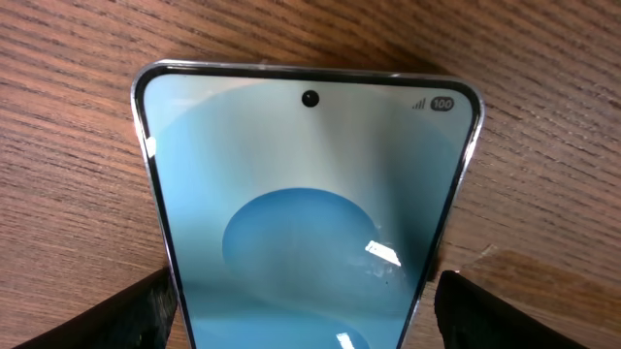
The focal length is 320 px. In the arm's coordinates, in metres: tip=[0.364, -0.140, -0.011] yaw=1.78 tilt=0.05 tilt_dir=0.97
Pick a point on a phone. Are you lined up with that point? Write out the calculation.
Phone: at (307, 159)
Where the gripper would land: (307, 286)
Gap right in the picture ≈ -0.001 m
Gap up in the picture ≈ 0.044 m
Picture right, in the arm's axes = (cos(yaw), sin(yaw)) = (cos(1.78), sin(1.78)) = (-0.208, 0.978)
Picture up, in the arm's axes = (-sin(yaw), cos(yaw)) = (-0.978, -0.208)
Move = gap right * picture right + gap up * picture up = -0.001 * (-0.208, 0.978) + 0.044 * (-0.978, -0.208) = (-0.043, -0.010) m
Target = tip + move = (0.364, -0.140) + (-0.043, -0.010) = (0.321, -0.150) m
Distance to move = sqrt((-0.043)^2 + (-0.010)^2) = 0.044 m
Lined up (within 0.02 m)? 0.044 >= 0.02, so no
